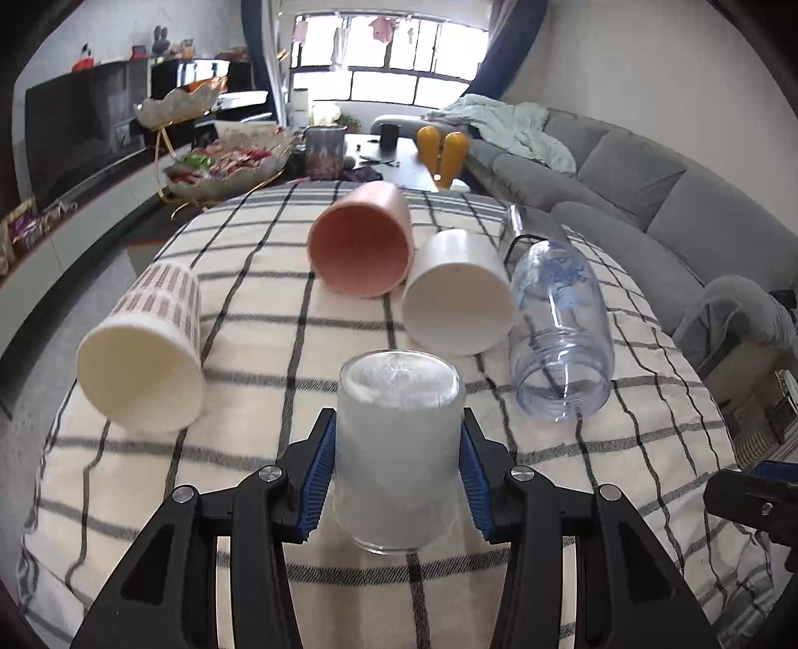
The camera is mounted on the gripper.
Determine whether the white cup @ (x=457, y=295) is narrower than 10 centimetres.
A: No B: Yes
-> B
I'd like the distance from the camera to the white cup @ (x=457, y=295).
A: 43.0 centimetres B: 16.5 centimetres C: 26.7 centimetres D: 10.2 centimetres
-> B
Along the viewing direction, how far away is the checked cloth @ (x=260, y=325)?
A: 19.1 centimetres B: 9.8 centimetres
-> A
Is the pink cup @ (x=361, y=239) farther from the camera than the checked paper cup @ (x=145, y=349), or is it the other way around?
A: the checked paper cup B: the pink cup
-> B
